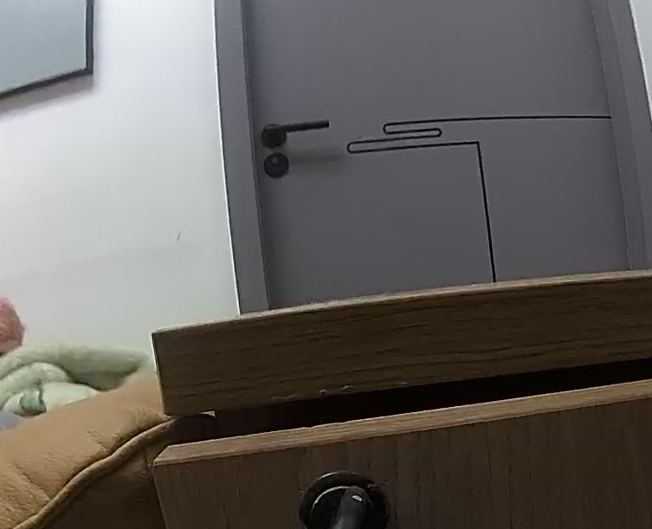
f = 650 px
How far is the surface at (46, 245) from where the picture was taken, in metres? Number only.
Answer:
1.27
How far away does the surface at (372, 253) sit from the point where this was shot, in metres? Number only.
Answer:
1.33
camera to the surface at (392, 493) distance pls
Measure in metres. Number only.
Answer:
0.15
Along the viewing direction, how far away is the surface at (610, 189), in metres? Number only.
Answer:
1.35
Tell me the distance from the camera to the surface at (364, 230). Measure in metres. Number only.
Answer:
1.33
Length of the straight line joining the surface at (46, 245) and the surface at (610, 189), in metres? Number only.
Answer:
1.22
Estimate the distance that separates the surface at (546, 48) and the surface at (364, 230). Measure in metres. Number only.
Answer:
0.59
